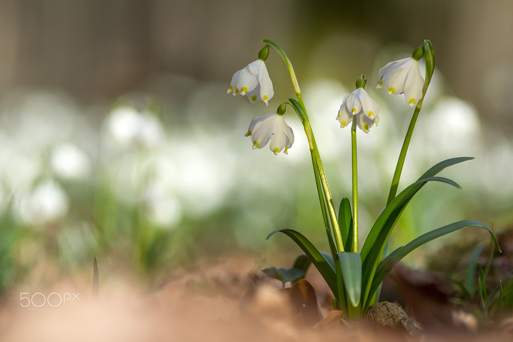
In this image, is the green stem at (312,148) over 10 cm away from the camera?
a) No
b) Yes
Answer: b
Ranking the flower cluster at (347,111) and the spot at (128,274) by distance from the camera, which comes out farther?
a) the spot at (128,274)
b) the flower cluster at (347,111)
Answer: a
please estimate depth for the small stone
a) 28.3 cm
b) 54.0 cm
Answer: a
